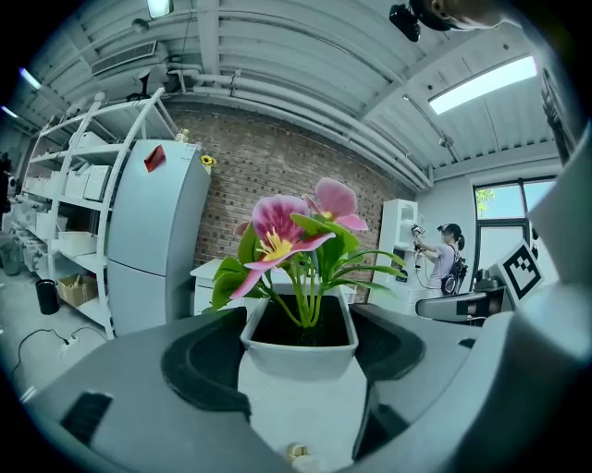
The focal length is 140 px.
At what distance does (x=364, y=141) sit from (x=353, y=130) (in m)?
0.220

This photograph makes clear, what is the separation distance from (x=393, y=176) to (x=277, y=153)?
207.3 centimetres

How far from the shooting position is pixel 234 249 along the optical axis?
4.404 feet

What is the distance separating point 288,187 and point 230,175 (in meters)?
0.637

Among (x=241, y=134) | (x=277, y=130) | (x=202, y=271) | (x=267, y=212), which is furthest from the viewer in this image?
(x=277, y=130)

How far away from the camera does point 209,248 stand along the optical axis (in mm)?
1264

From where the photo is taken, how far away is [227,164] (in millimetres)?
1314

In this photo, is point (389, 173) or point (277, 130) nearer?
point (277, 130)

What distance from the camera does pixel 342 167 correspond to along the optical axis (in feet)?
5.761

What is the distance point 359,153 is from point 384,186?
26.49 inches

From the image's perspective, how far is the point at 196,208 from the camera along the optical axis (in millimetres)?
1021

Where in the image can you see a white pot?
[302, 344]

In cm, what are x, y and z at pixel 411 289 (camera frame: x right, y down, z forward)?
(133.9, 62.2, 130.7)

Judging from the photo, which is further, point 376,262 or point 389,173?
point 389,173

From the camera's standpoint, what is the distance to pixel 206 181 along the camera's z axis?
1.097 meters

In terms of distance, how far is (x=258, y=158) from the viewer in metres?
1.418

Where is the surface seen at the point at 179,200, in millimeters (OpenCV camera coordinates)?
(-737, -227, 719)

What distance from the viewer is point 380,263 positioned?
1.765 meters
